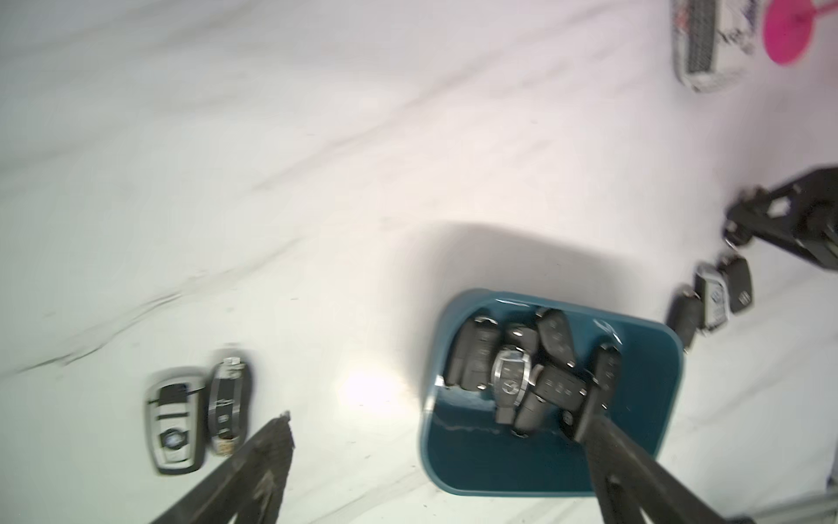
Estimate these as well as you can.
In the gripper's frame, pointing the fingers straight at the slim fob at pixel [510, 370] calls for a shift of 77 mm right and 122 mm down.
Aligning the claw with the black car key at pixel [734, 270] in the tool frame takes 355 mm right and 73 mm down.
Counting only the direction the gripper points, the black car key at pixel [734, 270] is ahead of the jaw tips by 237 mm.
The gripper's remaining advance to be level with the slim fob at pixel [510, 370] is 142 mm.
